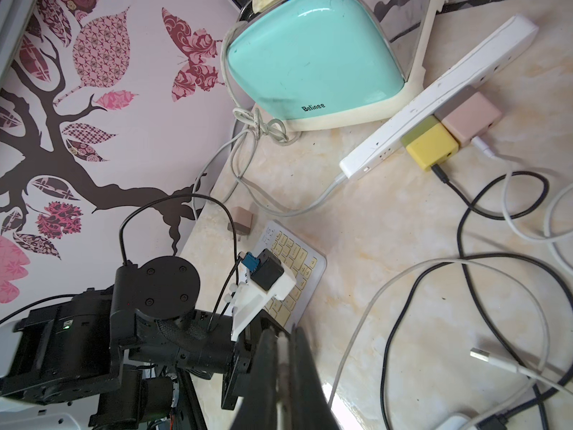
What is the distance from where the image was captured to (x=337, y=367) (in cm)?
29.9

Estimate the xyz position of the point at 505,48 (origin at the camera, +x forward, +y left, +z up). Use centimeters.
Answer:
(24.5, -22.0, 15.7)

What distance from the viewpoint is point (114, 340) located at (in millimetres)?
213

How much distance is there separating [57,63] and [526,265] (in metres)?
0.755

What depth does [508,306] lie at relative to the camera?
0.722ft

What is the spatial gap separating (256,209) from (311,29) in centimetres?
31.1

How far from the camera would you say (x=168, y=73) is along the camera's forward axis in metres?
0.550

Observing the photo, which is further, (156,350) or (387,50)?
(387,50)

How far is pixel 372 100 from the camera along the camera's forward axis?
12.88 inches

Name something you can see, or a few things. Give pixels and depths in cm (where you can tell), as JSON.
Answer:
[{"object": "loose USB plug", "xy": [479, 353], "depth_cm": 22.3}, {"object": "pink charger", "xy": [470, 115], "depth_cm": 25.8}, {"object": "power strip", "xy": [438, 88], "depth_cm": 27.4}, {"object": "yellow charger", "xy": [431, 147], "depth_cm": 27.5}, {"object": "white cable", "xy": [282, 341]}, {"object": "black cable", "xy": [470, 207]}]

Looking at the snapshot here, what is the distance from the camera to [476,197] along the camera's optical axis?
0.842ft

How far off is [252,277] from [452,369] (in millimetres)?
204

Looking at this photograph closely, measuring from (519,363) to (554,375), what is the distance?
0.061 feet

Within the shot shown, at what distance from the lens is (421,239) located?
0.921 ft

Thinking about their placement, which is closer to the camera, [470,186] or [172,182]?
[470,186]

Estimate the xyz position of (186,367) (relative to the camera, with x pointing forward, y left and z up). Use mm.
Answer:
(258, 107, -151)

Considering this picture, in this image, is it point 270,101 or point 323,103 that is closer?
point 323,103

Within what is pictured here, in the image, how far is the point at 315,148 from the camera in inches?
17.19
